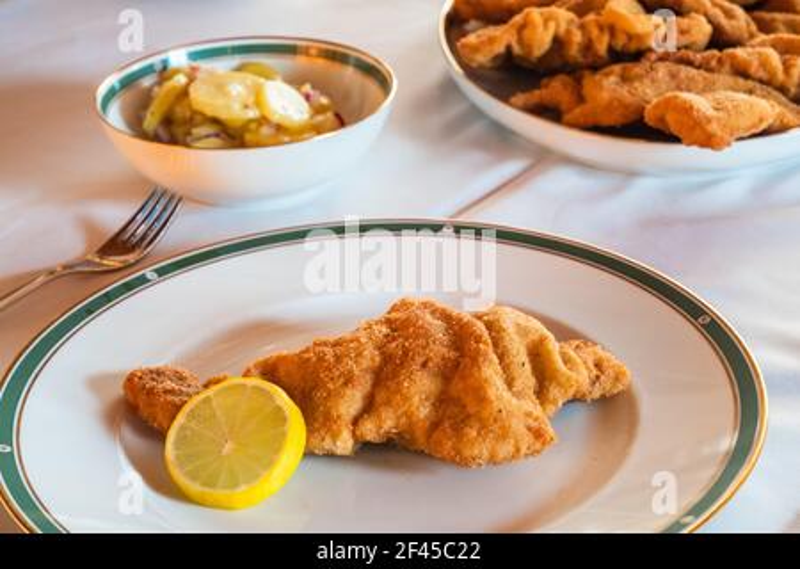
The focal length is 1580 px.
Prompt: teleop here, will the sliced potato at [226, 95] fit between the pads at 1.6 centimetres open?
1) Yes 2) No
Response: 2

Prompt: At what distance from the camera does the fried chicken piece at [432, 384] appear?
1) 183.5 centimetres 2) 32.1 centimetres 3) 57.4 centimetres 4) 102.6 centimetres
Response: 3

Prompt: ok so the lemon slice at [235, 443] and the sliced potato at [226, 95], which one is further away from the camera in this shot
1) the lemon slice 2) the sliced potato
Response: 2

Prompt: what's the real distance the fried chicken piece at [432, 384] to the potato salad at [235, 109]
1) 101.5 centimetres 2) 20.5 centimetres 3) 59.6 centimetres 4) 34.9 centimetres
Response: 2

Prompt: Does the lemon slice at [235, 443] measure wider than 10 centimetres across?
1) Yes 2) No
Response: 2

